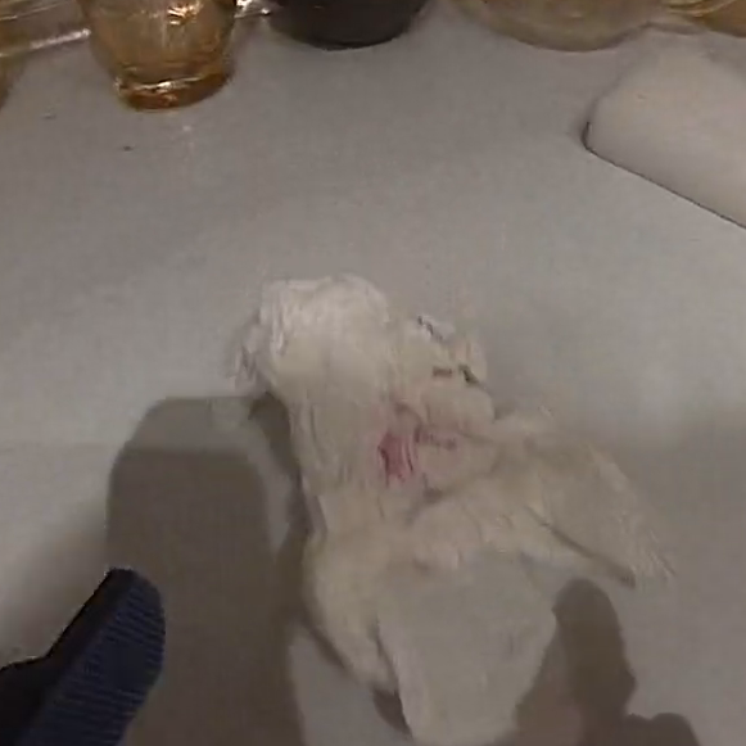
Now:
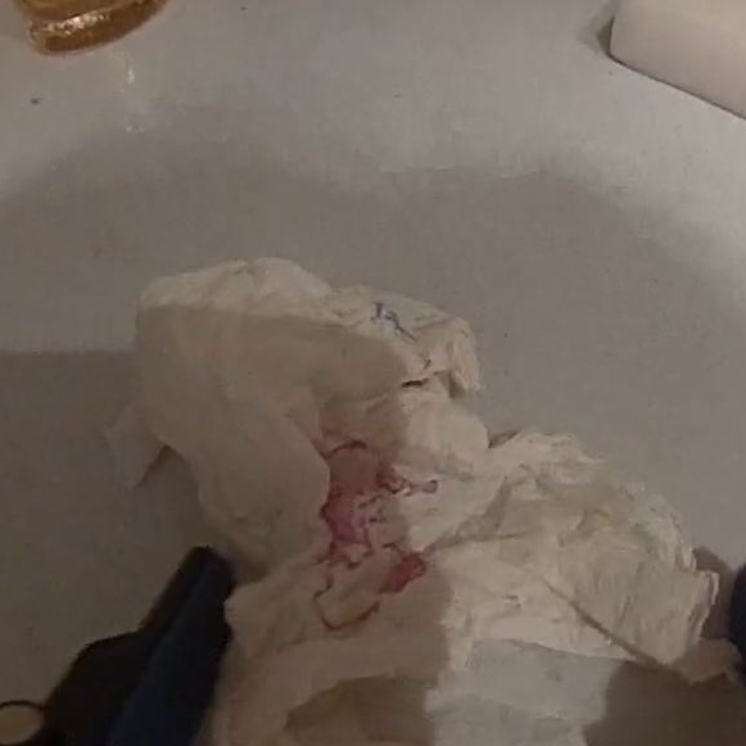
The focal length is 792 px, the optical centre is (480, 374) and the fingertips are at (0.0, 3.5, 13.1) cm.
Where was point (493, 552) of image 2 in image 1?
[495, 488]
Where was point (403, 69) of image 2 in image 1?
[424, 148]
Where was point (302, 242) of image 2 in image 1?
[351, 268]
